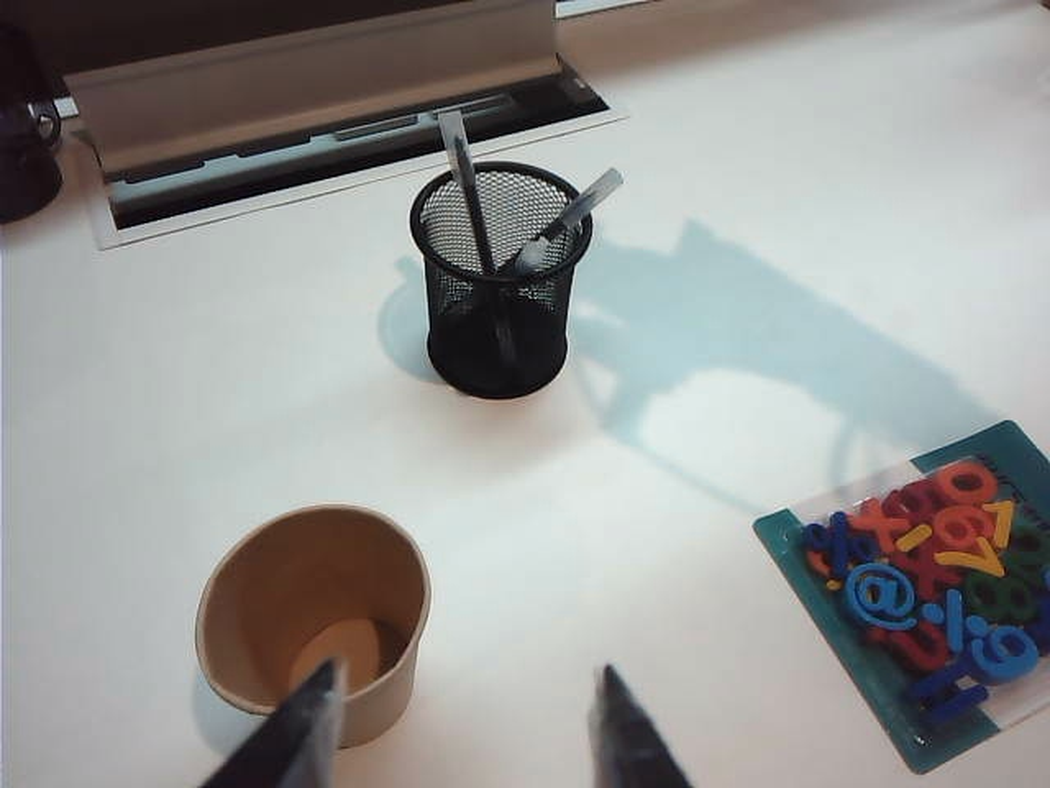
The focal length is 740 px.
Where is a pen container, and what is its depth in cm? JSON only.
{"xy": [497, 345], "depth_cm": 39.3}
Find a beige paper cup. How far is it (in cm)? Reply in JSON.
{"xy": [325, 581], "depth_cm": 30.6}
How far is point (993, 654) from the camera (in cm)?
33.8
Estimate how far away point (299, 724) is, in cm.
8.2
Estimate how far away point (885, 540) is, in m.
0.369
